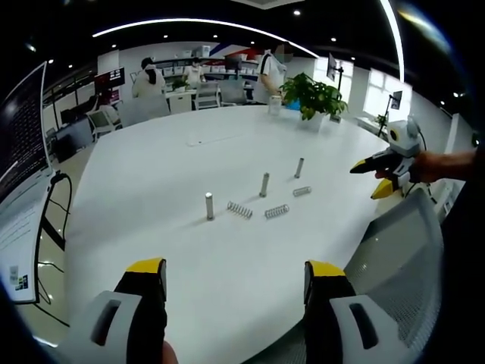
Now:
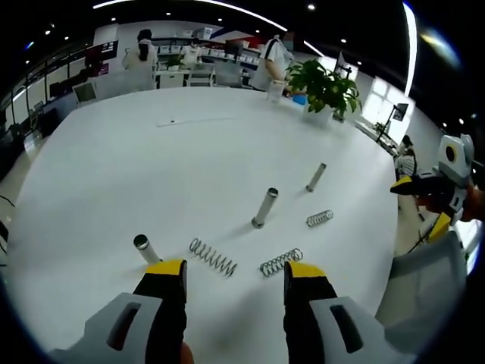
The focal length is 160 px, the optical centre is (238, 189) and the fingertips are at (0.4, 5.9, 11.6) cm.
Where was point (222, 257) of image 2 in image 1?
[244, 210]
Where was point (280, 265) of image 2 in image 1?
[276, 212]
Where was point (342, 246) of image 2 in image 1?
[319, 207]
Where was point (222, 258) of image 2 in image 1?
[244, 210]
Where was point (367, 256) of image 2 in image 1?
[340, 214]
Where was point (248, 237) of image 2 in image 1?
[257, 201]
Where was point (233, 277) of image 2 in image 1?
[249, 221]
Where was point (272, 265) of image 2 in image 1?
[271, 211]
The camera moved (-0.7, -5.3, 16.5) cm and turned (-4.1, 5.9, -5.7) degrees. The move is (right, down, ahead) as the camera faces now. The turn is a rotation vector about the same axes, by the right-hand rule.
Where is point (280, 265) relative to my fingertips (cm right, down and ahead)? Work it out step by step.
In image 1: (276, 212)
Lens distortion: too large to triangulate
Depth by eye ≈ 16.0 cm
Right of the camera ≈ 4.7 cm
Down from the camera ≈ 8.5 cm
Offset = (right, down, depth) − fingertips = (4.7, 8.5, 16.0) − (0.4, 5.9, 11.6) = (4.3, 2.6, 4.4) cm
Between the fingers? no
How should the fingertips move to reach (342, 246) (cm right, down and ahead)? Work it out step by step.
In image 1: (319, 207)
Lens distortion: too large to triangulate
Depth by eye ≈ 19.3 cm
Right of the camera ≈ 15.7 cm
Down from the camera ≈ 8.7 cm
Offset = (right, down, depth) − fingertips = (15.7, 8.7, 19.3) − (0.4, 5.9, 11.6) = (15.3, 2.8, 7.7) cm
Between the fingers? no
